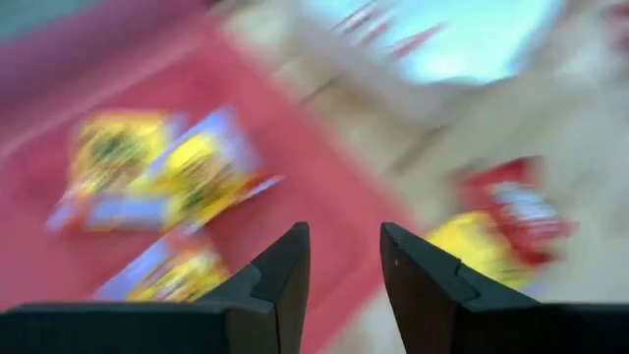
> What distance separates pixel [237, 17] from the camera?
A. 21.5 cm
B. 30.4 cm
B
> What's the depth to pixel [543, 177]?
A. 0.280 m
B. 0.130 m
A
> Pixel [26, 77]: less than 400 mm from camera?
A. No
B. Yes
B
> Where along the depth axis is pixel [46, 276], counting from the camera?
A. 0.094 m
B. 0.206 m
B
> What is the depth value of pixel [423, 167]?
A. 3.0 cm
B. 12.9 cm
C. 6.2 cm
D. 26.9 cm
D
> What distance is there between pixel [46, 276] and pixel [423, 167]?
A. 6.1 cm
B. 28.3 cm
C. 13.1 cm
B
